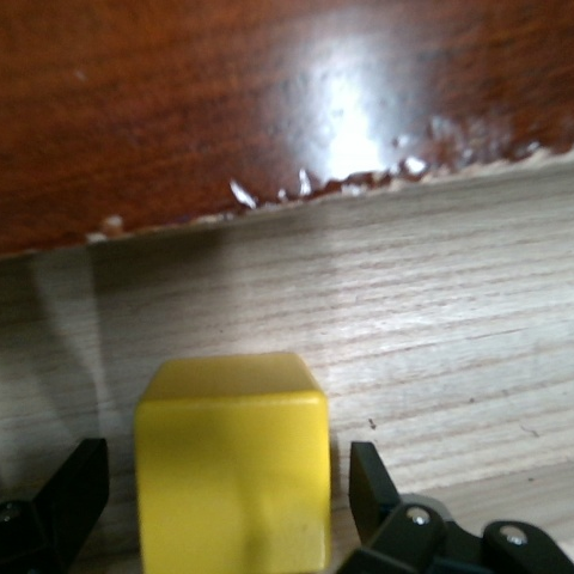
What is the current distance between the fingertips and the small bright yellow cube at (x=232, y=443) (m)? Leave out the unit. 0.050
